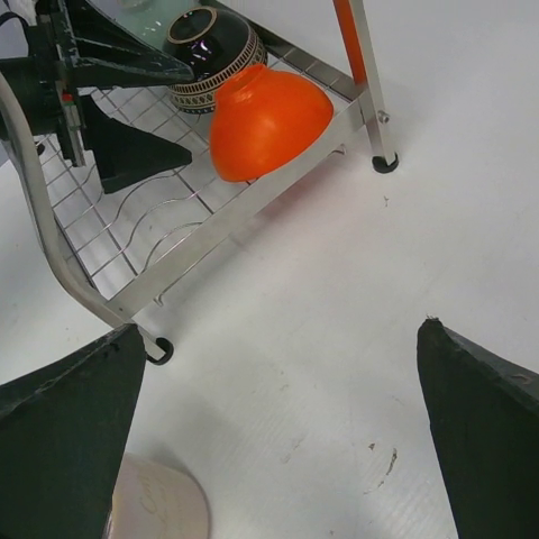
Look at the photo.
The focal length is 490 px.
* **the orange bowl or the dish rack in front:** The orange bowl
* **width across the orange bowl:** 0.098 meters
